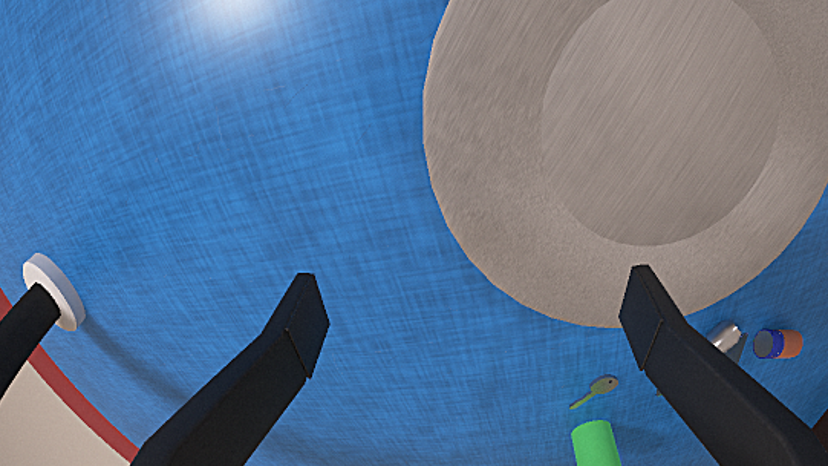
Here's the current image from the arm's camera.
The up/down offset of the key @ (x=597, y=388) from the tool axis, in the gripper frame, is 18cm down.
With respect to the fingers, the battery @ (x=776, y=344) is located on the right.
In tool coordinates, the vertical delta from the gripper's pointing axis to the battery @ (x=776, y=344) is 13cm down.
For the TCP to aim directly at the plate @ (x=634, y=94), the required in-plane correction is 8cm to the right and 5cm up.
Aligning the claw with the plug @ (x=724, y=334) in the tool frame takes 19cm to the right and 11cm down.
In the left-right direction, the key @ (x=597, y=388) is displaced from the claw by 10cm to the right.
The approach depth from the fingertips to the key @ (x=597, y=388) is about 8cm.
